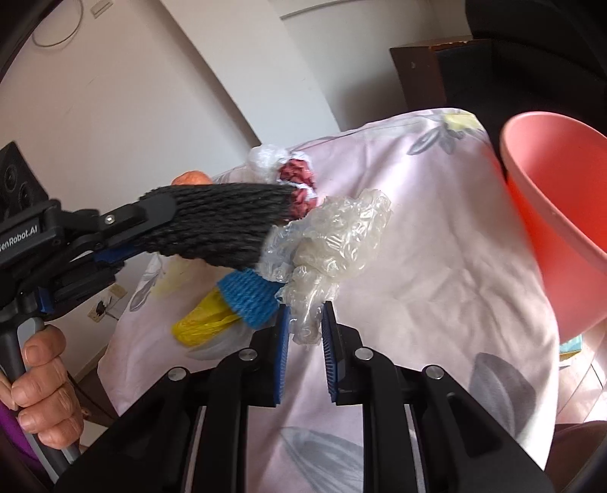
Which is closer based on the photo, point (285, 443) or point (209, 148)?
point (285, 443)

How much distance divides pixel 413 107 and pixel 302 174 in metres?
0.712

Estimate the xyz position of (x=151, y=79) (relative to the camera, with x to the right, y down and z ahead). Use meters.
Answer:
(-0.533, -0.596, 0.515)

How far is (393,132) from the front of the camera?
24.4 centimetres

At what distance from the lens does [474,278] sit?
0.118m

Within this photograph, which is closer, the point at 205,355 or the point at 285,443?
the point at 285,443

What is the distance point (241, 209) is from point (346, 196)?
140 mm

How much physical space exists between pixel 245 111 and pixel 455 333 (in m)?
0.773

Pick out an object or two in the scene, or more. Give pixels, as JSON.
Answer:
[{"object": "blue foam net", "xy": [250, 300]}, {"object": "crumpled clear plastic bag", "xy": [334, 243]}, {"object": "yellow foam net", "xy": [205, 322]}]

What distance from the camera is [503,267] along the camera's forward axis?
0.106 metres

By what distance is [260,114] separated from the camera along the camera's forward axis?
25.88 inches

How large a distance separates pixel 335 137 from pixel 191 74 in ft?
2.238

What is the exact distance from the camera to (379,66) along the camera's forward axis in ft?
2.748

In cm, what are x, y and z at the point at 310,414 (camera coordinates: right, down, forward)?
(0.4, 10.1, 11.7)

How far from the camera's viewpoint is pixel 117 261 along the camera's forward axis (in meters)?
0.113

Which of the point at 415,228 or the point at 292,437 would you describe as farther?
the point at 415,228

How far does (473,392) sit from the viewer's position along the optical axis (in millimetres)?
81

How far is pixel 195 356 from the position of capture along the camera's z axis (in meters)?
0.184
